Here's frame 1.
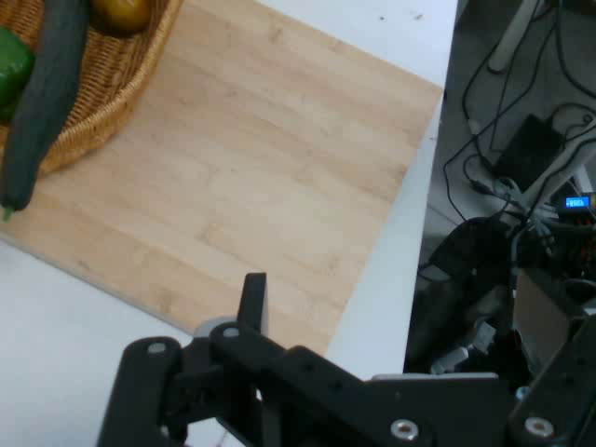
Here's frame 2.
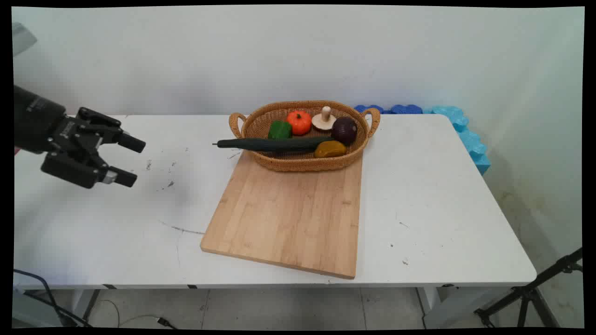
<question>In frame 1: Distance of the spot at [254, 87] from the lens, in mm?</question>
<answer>575 millimetres</answer>
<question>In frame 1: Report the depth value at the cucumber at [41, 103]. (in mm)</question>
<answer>404 millimetres</answer>
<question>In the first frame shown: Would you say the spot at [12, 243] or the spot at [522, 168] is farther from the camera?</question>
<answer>The spot at [522, 168]</answer>
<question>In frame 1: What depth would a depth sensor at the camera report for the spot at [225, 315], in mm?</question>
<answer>459 millimetres</answer>
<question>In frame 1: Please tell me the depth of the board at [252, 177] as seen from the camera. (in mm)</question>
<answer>525 millimetres</answer>
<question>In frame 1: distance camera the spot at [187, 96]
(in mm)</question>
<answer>556 millimetres</answer>
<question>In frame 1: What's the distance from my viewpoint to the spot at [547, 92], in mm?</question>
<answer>1505 millimetres</answer>
